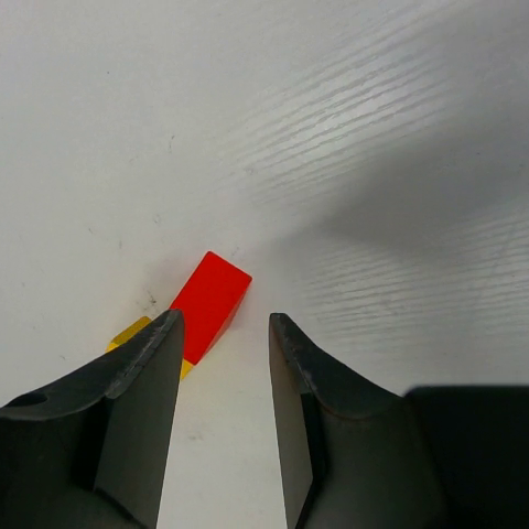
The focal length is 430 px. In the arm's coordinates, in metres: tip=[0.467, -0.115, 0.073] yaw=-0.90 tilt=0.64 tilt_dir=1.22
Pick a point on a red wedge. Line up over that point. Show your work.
Red wedge: at (212, 301)
Where the gripper would land: (272, 272)
Error right in the picture ~ -0.024 m
Error up in the picture ~ -0.013 m
Picture right, in the arm's axes = (cos(yaw), sin(yaw)) = (cos(-0.90), sin(-0.90)) = (0.622, -0.783)
Picture up, in the arm's axes = (-sin(yaw), cos(yaw)) = (0.783, 0.622)
Move = error right * picture right + error up * picture up = -0.024 * (0.622, -0.783) + (-0.013) * (0.783, 0.622) = (-0.025, 0.011) m
Target = tip + move = (0.467, -0.115) + (-0.025, 0.011) = (0.442, -0.104) m
Length of the move = sqrt((-0.025)**2 + 0.011**2) = 0.027 m
Already lined up (within 0.02 m)? 0.027 >= 0.02, so no
